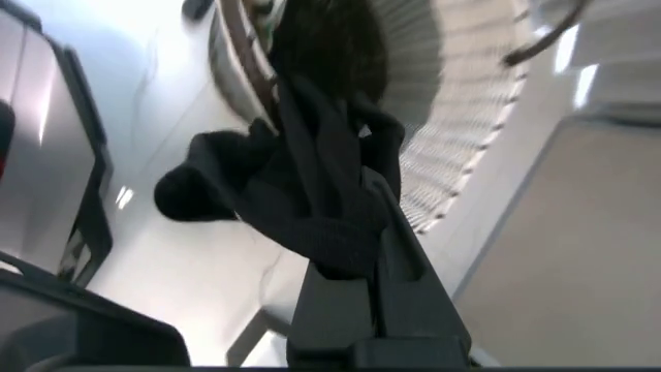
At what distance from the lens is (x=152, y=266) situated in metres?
0.774

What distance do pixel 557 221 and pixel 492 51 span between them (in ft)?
2.709

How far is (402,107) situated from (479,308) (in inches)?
33.74

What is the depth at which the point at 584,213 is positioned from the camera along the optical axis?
3.270 ft

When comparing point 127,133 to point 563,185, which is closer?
point 127,133

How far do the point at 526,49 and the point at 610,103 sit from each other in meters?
0.881

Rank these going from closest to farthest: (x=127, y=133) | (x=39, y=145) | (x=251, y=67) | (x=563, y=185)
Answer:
(x=251, y=67)
(x=39, y=145)
(x=127, y=133)
(x=563, y=185)

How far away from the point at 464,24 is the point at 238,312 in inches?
32.31

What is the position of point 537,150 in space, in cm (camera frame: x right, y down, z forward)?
(71.5, -12.9, 113.6)

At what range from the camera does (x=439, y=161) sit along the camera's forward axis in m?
0.486

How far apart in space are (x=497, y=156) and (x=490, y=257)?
354 millimetres

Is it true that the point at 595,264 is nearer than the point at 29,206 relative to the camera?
No

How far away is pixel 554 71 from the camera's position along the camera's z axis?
106.7cm

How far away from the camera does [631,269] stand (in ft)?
2.854

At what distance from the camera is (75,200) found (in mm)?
466

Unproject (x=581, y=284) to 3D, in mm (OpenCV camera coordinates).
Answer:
(713, 273, 929)

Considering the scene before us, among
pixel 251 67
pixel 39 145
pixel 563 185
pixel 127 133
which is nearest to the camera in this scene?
pixel 251 67

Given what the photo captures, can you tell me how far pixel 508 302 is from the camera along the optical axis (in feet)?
3.462

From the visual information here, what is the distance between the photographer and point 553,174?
1.094 metres

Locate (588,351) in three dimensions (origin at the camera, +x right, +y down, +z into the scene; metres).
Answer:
(0.670, 0.424, 0.852)

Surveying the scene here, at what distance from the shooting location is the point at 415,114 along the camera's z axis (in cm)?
55.8

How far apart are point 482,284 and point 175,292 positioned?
97.0 cm
